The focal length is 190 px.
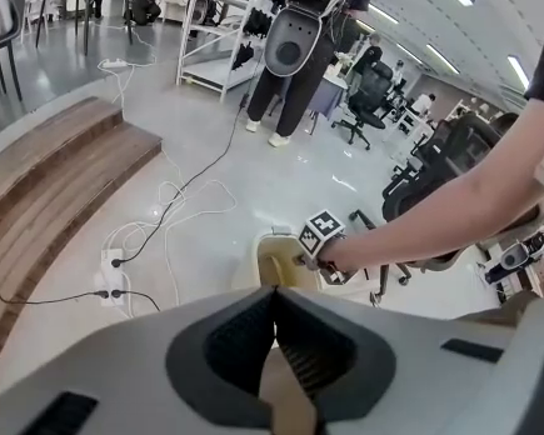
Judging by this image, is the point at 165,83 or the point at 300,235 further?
the point at 165,83

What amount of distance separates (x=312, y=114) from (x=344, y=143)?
0.608m

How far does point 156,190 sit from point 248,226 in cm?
55.3

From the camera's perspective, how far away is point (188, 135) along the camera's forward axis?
1.282 m

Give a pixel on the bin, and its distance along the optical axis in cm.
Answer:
(269,261), 73.6 cm

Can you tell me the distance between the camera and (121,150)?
2.850ft

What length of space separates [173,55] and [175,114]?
927 millimetres

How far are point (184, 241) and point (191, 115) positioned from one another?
3.907 ft

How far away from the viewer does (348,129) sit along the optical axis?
2.735 meters

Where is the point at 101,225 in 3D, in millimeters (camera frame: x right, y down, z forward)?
(-808, 60, 725)

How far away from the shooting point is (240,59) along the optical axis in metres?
1.514

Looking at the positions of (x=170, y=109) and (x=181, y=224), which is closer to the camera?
(x=181, y=224)

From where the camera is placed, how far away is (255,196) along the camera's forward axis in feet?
3.937

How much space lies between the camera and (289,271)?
72.6 cm

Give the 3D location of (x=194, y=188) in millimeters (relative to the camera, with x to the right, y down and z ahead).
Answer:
(-457, -167, 1054)

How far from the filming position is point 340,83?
159.7 cm

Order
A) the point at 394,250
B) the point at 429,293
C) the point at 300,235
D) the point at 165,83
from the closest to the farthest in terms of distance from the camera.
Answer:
the point at 394,250 < the point at 300,235 < the point at 429,293 < the point at 165,83

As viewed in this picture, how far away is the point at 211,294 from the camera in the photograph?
0.792 m
